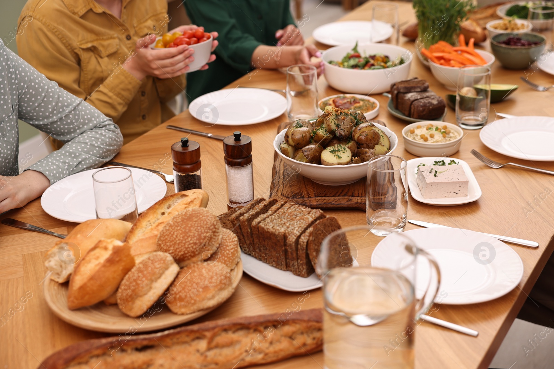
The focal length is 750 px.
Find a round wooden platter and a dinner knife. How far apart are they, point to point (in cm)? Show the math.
Round wooden platter: pixel (115, 315), depth ≈ 115.4 cm
Dinner knife: pixel (496, 237), depth ≈ 133.8 cm
Offset across the image ≈ 65.3 cm
Depth offset = 133.8 - 115.4 = 18.4 cm
Total distance = sqrt(offset across the image^2 + depth offset^2) = sqrt(65.3^2 + 18.4^2) = 67.8 cm
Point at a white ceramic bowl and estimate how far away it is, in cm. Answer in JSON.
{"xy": [331, 170], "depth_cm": 141.6}
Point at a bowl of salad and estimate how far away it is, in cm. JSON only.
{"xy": [365, 67], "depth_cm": 197.8}
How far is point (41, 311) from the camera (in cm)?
122.2
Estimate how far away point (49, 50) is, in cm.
185.6
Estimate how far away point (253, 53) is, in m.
2.339
